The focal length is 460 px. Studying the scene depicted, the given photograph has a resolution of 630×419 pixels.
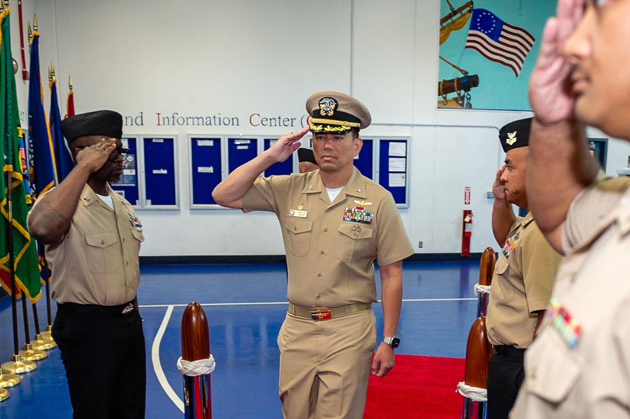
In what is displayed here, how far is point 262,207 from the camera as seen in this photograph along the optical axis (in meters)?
2.58

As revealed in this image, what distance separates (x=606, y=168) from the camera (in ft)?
29.7

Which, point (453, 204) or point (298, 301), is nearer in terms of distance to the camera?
point (298, 301)

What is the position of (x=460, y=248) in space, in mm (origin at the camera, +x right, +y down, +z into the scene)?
(2843, 768, 8953)

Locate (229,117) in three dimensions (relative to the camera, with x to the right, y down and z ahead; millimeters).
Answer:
(-1544, -1669, 8305)

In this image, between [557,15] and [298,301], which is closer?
[557,15]

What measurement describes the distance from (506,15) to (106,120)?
8.44m

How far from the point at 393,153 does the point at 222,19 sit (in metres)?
3.93

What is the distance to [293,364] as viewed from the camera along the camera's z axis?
7.57 ft

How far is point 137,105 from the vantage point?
26.6 feet

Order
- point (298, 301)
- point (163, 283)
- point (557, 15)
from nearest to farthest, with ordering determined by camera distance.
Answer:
point (557, 15)
point (298, 301)
point (163, 283)

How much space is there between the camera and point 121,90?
802cm

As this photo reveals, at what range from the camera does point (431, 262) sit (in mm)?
8844

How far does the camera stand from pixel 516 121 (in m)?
2.26

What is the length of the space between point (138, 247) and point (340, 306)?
1.35 m

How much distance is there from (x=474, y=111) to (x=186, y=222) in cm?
583

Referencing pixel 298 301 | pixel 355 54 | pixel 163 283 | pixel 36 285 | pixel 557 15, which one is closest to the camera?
pixel 557 15

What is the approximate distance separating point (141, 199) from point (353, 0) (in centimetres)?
527

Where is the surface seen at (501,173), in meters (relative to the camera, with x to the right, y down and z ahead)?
(0.97, -0.19, 2.40)

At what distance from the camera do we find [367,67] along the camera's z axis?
845cm

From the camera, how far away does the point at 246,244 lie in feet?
28.0

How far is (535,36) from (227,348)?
8164 mm

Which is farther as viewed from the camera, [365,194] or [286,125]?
[286,125]
